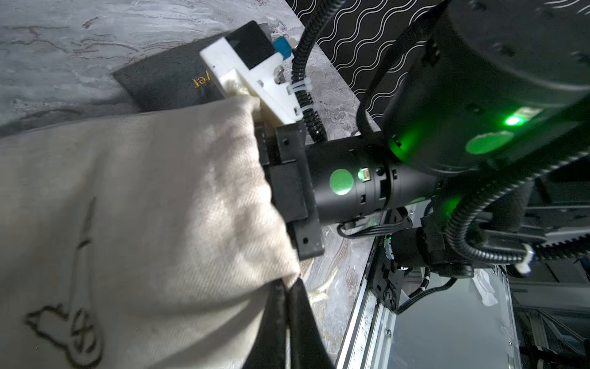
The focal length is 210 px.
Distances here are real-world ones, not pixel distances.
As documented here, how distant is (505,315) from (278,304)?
2.885ft

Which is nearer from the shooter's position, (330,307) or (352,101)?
(330,307)

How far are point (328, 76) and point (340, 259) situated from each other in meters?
0.380

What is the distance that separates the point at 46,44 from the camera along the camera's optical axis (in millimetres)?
209

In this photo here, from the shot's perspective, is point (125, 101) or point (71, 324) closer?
point (71, 324)

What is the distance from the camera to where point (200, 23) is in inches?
12.94

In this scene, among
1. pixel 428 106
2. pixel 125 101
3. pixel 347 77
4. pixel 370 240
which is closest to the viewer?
pixel 428 106

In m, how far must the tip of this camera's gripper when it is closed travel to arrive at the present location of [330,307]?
0.241

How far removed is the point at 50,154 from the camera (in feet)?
0.442

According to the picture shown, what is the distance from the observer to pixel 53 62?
20.7 centimetres

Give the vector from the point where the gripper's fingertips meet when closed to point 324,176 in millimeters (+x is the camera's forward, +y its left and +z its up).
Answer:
(30, -21, 49)

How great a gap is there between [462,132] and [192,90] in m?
0.257

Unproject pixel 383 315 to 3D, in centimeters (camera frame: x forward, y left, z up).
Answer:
(34.0, -15.3, -21.7)

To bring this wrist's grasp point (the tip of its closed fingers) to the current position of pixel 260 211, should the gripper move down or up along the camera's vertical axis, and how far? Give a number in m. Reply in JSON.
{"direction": "up", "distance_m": 0.034}

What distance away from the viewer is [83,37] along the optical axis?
230mm

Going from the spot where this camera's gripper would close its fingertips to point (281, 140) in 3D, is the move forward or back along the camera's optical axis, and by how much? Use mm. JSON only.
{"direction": "forward", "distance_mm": 23}

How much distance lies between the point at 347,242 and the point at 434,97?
0.295 m

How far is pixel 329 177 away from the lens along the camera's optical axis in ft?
0.411

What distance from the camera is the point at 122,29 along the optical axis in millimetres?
257

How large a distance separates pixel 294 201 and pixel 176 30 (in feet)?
1.077

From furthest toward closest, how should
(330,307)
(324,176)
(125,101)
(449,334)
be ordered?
(449,334)
(330,307)
(125,101)
(324,176)

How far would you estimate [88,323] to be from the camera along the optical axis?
4.21 inches

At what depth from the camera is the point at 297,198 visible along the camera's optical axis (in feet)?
0.362

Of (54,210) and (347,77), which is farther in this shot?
(347,77)

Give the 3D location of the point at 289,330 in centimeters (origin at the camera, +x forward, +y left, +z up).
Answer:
(6.9, 0.0, -4.9)

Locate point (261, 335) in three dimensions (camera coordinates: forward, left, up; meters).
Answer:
(0.064, 0.009, -0.046)

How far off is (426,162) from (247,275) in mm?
109
